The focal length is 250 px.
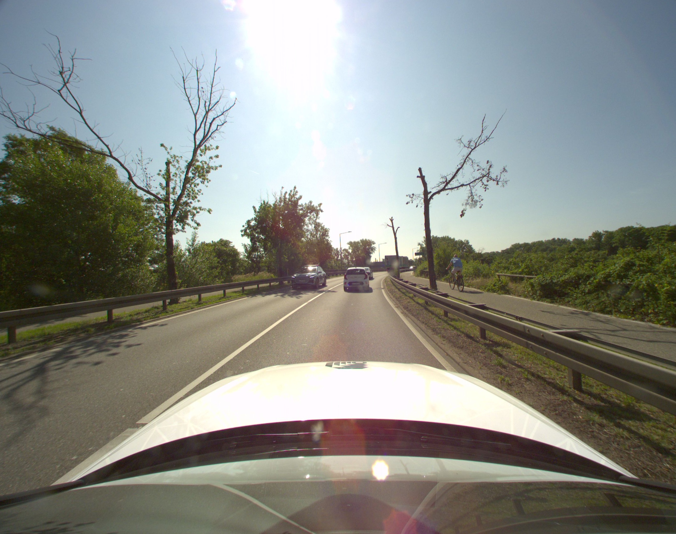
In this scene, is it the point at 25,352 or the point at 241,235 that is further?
the point at 241,235

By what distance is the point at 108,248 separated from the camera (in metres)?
11.3

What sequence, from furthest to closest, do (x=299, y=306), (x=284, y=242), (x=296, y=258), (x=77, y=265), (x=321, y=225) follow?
1. (x=321, y=225)
2. (x=296, y=258)
3. (x=284, y=242)
4. (x=77, y=265)
5. (x=299, y=306)

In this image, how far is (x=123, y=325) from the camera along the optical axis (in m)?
6.64

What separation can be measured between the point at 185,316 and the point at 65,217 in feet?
25.3

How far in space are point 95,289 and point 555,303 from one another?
18.2 m

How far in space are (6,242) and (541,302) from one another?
65.9ft

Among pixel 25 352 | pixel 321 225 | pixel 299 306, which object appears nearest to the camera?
pixel 25 352

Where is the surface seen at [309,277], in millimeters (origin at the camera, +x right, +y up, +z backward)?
(-2369, -862, -18128)

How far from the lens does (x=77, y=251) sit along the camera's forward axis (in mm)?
11886

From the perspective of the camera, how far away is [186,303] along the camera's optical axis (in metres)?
10.3

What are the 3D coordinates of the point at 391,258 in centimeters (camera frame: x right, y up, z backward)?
(1031, 148, -5329)

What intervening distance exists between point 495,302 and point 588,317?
269cm

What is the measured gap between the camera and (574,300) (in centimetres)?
708

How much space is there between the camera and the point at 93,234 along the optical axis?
11.2 m

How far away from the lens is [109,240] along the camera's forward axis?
11633 mm

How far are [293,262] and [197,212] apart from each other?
77.6 ft

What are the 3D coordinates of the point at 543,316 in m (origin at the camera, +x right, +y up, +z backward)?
(4.96, -1.24, -6.23)

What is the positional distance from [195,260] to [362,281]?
13.3 metres

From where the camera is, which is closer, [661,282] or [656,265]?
[661,282]

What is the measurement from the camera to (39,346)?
16.1ft

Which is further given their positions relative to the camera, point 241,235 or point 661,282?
point 241,235

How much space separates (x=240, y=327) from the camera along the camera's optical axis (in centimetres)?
644
